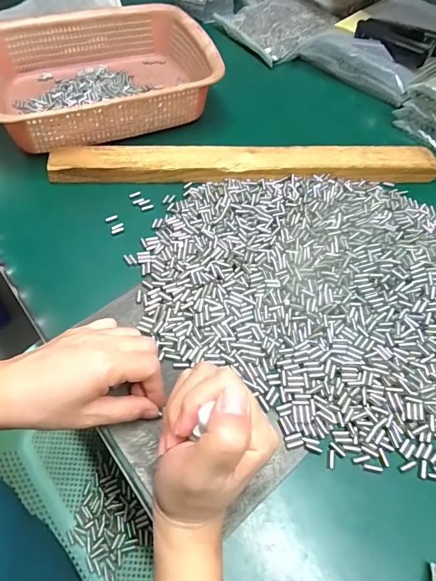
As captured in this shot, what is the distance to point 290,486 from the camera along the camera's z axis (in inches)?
11.88

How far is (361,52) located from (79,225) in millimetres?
455

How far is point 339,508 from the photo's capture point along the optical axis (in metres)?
0.296

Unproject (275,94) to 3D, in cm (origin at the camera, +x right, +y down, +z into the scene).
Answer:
(9.9, -34.1, 67.7)

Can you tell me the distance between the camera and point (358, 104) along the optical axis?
581 millimetres

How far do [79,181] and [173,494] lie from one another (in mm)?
366

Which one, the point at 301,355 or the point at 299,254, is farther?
the point at 299,254

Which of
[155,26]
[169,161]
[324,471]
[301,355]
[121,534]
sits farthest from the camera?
[155,26]

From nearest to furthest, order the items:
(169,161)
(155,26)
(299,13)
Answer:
(169,161), (155,26), (299,13)

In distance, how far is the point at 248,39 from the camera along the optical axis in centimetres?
62.5

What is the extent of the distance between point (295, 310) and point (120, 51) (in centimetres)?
47.7

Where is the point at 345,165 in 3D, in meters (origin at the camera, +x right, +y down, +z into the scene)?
(0.147, -0.145, 0.460)

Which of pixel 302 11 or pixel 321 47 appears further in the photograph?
pixel 302 11

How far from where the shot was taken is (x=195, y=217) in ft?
1.383

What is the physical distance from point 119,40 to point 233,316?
0.462 meters

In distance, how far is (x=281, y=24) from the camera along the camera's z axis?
24.41 inches

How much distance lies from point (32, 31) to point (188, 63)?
21.4 cm

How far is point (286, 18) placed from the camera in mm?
624

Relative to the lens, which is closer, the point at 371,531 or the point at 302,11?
the point at 371,531

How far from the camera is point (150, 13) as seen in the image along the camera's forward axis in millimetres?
544

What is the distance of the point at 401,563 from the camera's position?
0.918ft

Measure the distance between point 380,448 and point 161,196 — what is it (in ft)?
1.059

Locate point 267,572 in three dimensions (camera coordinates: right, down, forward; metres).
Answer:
(0.032, 0.185, 0.274)
